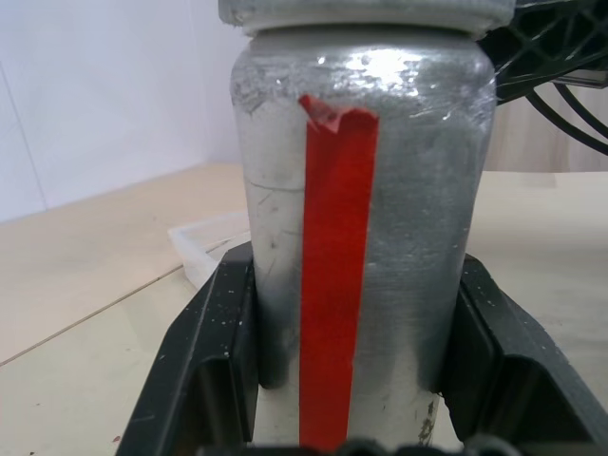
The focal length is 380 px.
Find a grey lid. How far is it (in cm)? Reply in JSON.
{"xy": [473, 16], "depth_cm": 5.5}
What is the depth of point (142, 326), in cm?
25.9
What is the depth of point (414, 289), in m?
0.062
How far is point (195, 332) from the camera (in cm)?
6.3
